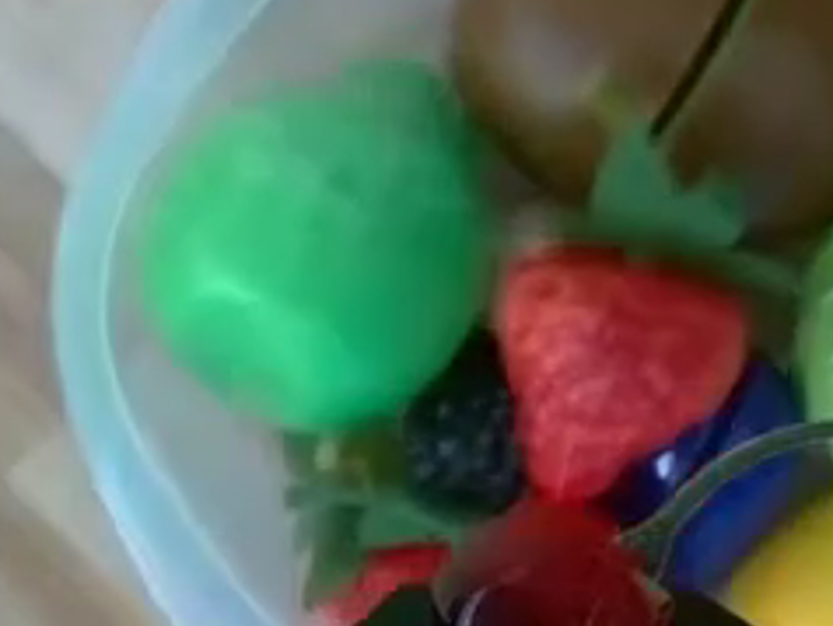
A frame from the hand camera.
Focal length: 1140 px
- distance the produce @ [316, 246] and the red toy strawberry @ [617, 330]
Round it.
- about 4 centimetres
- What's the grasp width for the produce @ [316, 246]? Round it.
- about 5 centimetres
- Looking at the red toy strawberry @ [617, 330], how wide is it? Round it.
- about 3 centimetres
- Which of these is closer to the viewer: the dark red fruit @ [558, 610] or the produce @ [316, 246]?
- the dark red fruit
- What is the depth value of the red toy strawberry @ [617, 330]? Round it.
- about 15 centimetres
